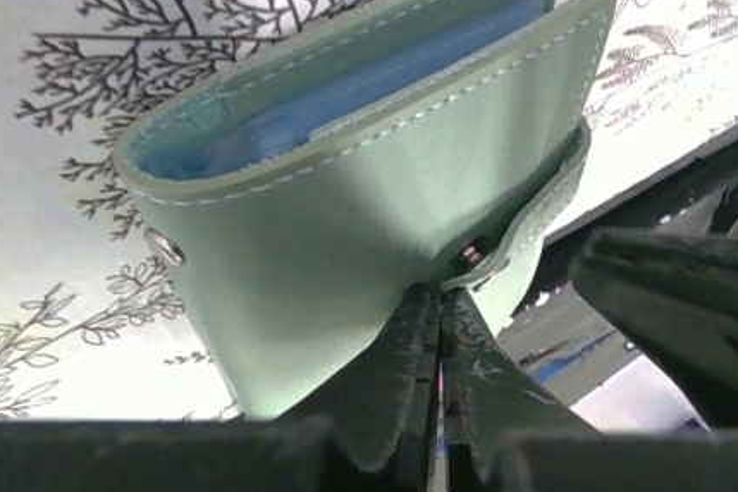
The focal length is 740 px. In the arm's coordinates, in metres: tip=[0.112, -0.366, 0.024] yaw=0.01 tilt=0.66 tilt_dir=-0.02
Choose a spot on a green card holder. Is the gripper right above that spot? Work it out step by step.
Green card holder: pixel (415, 196)
Where the gripper would land: (393, 249)
Offset right in the image ~ -0.006 m (measured in the arm's xy plane; from this camera angle, the point appears right of the landing spot)
Offset up in the image ~ 0.038 m
Image right, in the arm's axes = (cos(yaw), sin(yaw)) = (cos(0.01), sin(0.01)) = (1.000, 0.010)
Image up, in the arm's axes = (-sin(yaw), cos(yaw)) = (-0.010, 1.000)
Move = offset right * image right + offset up * image up = -0.006 * (1.000, 0.010) + 0.038 * (-0.010, 1.000) = (-0.006, 0.038) m
Goal = tip + move = (0.112, -0.366) + (-0.006, 0.038) = (0.106, -0.328) m
Length of the move = sqrt((-0.006)**2 + 0.038**2) = 0.038 m
Lined up (within 0.02 m)? 0.038 >= 0.02, so no
